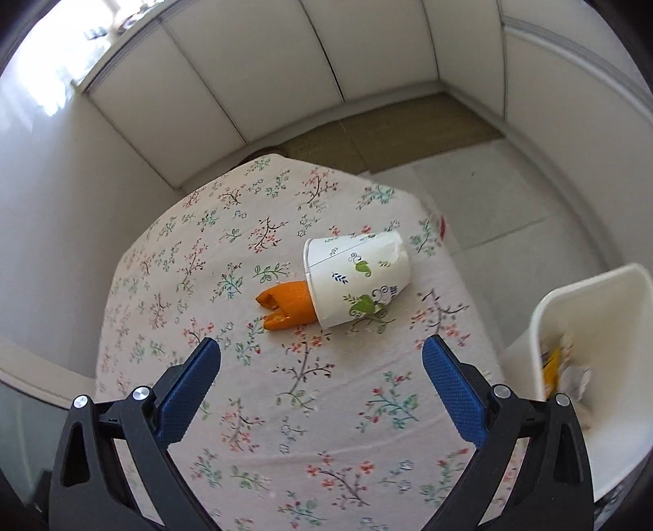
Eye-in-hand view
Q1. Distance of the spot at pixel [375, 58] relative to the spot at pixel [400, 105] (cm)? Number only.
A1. 21.8

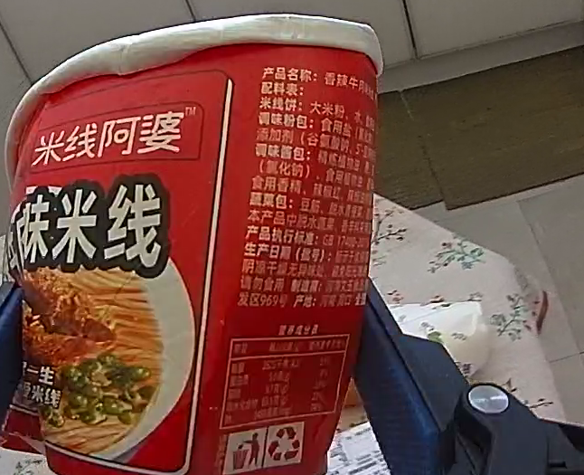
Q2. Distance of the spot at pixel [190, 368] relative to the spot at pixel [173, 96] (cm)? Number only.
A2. 4.5

